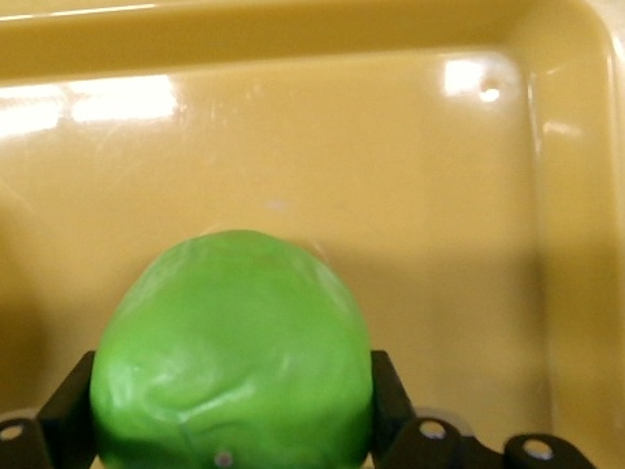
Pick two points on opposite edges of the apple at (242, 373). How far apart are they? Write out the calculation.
Physical size ≈ 6.6 cm
Endpoints: (92, 373), (371, 373)
Size in pixels = 371 - 92 = 279 px
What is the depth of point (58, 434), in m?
0.120
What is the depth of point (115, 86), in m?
0.188
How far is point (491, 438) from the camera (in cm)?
18.6
